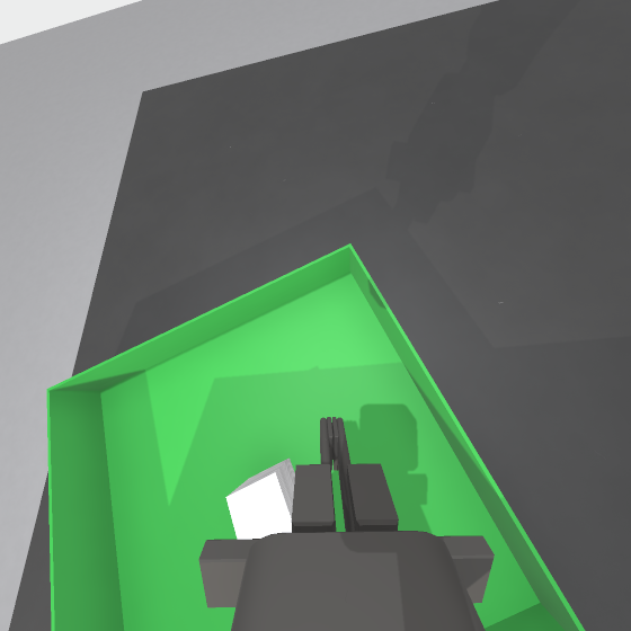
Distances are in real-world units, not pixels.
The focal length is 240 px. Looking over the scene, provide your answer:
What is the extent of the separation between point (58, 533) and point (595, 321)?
0.486 m

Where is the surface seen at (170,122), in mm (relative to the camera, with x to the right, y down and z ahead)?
(-247, -329, 403)

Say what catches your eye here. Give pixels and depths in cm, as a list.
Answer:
- bin (242, 418): 23.4 cm
- cube (264, 503): 17.3 cm

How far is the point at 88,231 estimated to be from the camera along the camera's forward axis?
5.567 feet

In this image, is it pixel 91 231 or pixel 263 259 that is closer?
pixel 263 259

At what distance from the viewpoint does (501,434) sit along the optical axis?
200mm

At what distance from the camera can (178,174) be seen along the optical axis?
361 millimetres

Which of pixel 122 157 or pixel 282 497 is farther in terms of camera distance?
pixel 122 157

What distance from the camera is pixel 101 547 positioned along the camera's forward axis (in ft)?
0.679

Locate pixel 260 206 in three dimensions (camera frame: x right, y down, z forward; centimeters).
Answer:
(-7.3, -14.5, 31.6)

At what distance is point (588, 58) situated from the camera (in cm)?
30.7

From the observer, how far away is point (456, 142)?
0.980ft

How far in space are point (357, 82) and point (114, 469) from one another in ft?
1.929

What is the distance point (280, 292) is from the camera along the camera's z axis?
240 millimetres

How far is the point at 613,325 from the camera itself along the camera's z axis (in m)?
0.212

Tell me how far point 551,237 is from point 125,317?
0.490 m

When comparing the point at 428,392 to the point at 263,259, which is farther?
the point at 263,259

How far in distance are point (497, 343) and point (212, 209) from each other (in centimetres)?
37.4
